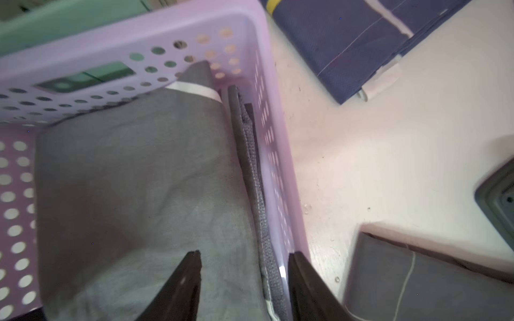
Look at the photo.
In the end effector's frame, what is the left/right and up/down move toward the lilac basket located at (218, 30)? 2.2 centimetres left, 10.6 centimetres up
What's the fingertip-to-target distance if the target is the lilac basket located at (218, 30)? approximately 13.3 centimetres
